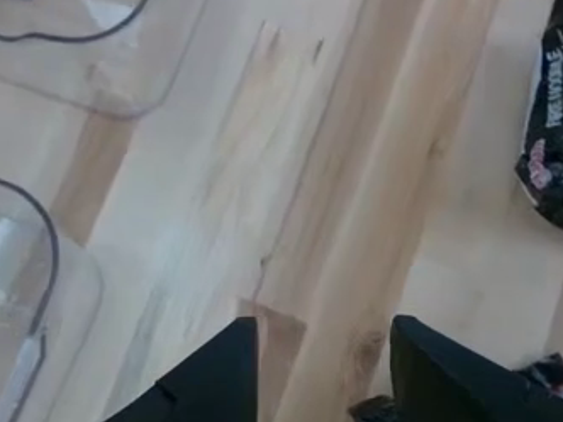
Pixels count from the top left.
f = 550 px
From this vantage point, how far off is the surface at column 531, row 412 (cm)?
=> 6.6cm
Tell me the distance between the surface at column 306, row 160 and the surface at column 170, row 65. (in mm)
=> 98mm
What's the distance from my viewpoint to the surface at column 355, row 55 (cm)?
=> 33.9cm
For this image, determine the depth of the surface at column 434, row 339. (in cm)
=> 9.3cm
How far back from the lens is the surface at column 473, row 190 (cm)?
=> 32.5cm
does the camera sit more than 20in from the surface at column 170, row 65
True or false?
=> False
